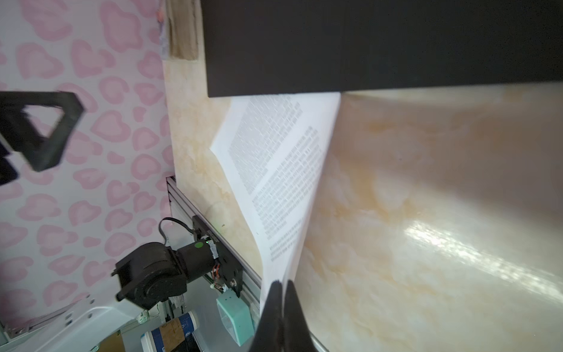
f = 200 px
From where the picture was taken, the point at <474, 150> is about 10.6 cm away.
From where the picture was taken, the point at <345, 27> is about 14.1 cm away.
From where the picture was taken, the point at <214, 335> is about 53.7 cm away.
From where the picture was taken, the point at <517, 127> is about 9.4 cm away.
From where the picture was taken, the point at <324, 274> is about 20.2 cm away.
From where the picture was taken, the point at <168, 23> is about 28.4 cm away.
